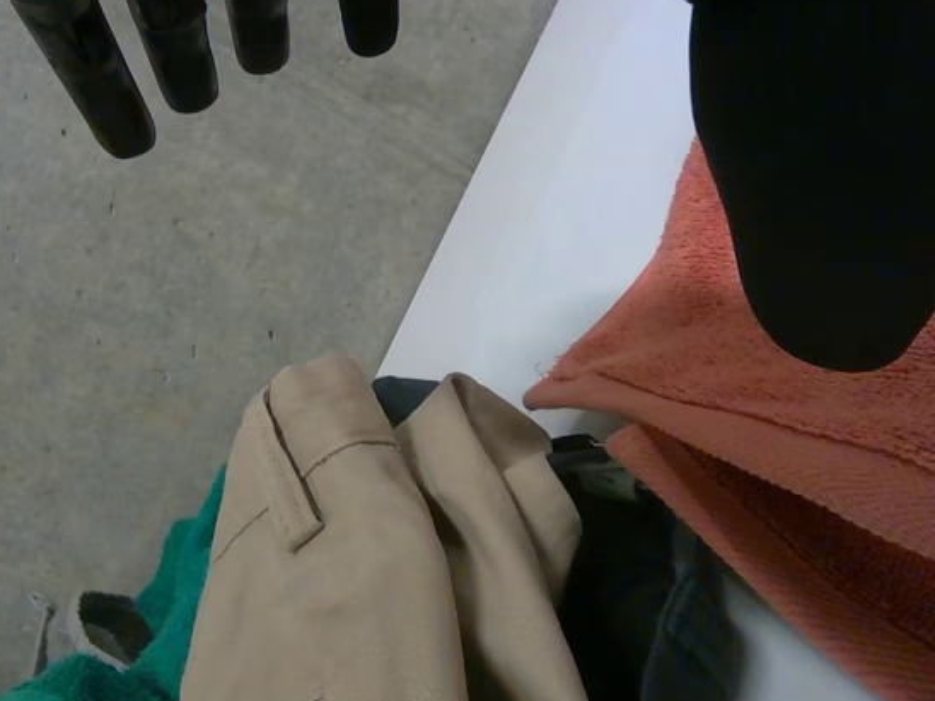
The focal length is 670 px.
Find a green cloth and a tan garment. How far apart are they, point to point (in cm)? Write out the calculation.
Green cloth: at (79, 683), depth: about 24.8 cm
Tan garment: at (391, 563), depth: about 16.4 cm
Gap across the image: about 14.0 cm
Depth gap = 24.8 - 16.4 = 8.4 cm
Straight-line distance = sqrt(gap across the image^2 + depth gap^2) = sqrt(14.0^2 + 8.4^2) = 16.3 cm
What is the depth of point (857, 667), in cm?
14.1
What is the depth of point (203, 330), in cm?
56.2
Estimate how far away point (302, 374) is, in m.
0.216
